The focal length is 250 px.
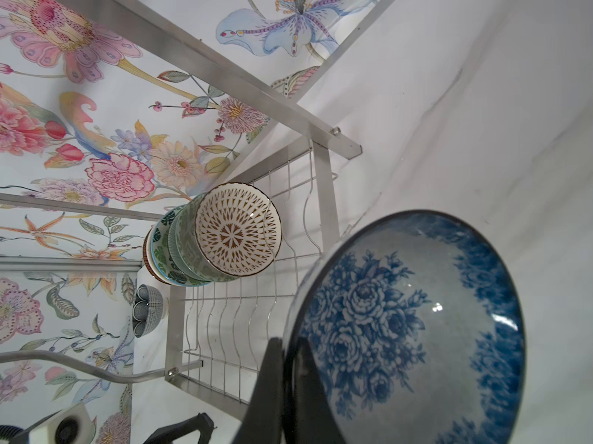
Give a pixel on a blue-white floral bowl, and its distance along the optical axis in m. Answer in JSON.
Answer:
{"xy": [419, 326], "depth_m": 0.140}

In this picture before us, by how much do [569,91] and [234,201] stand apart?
0.317 meters

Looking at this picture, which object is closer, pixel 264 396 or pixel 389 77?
pixel 264 396

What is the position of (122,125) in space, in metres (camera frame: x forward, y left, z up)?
(0.419, 0.310, 0.160)

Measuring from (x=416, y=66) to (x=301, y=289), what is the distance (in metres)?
0.282

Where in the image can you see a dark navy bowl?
[149, 308]

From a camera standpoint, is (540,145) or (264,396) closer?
(264,396)

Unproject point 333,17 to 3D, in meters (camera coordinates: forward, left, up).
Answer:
(0.351, -0.053, 0.279)

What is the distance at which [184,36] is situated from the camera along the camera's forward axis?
14.7 cm

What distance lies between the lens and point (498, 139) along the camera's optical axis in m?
0.213

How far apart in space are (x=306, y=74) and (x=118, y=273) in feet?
2.889

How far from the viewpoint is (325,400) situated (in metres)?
0.067

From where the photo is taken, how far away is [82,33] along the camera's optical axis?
294 mm

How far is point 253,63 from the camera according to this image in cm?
38.2

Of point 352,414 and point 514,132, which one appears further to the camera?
point 514,132

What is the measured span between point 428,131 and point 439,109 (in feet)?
0.069

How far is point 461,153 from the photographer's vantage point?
23.0 cm

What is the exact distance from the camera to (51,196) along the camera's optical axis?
52.0 centimetres

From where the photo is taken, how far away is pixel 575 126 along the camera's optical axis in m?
0.184
